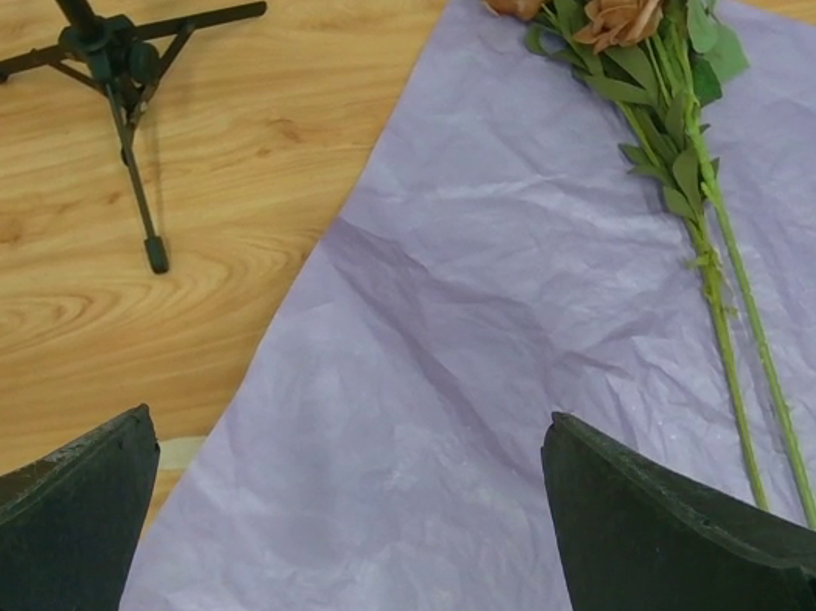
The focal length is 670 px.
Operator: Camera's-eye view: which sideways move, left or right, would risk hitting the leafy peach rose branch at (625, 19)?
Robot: right
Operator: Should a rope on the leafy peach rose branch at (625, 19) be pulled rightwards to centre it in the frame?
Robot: no
